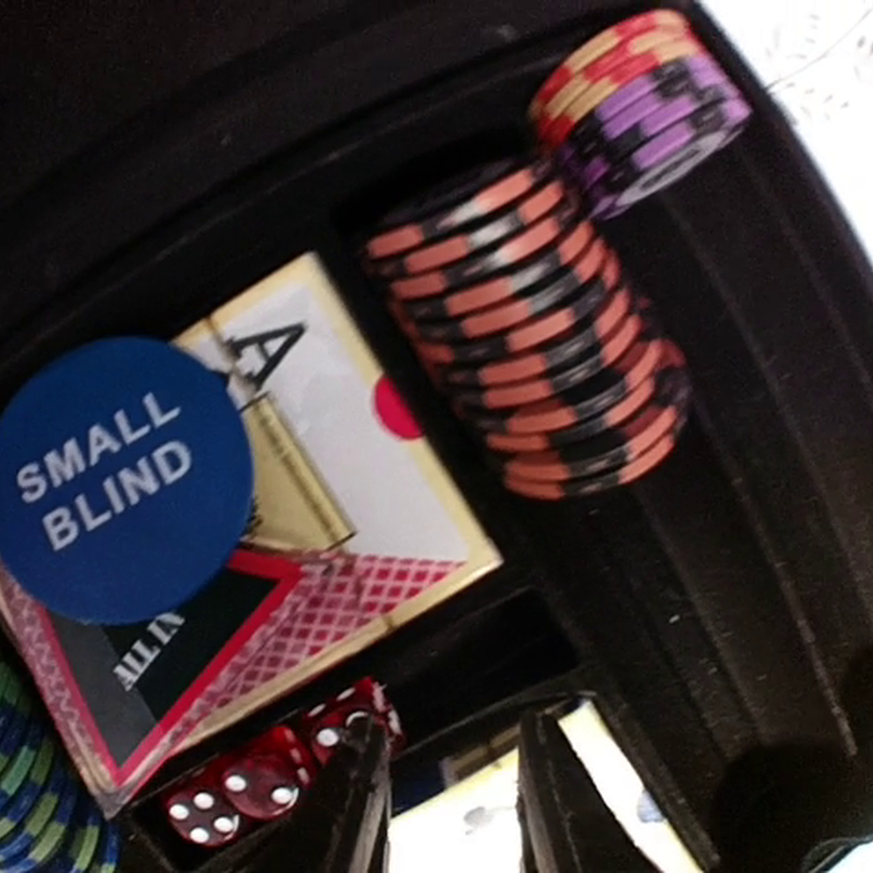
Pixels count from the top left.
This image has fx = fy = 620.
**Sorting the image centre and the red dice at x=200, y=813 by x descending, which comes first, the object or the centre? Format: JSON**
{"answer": "the centre"}

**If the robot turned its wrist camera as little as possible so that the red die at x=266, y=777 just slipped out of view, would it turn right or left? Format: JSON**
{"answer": "right"}

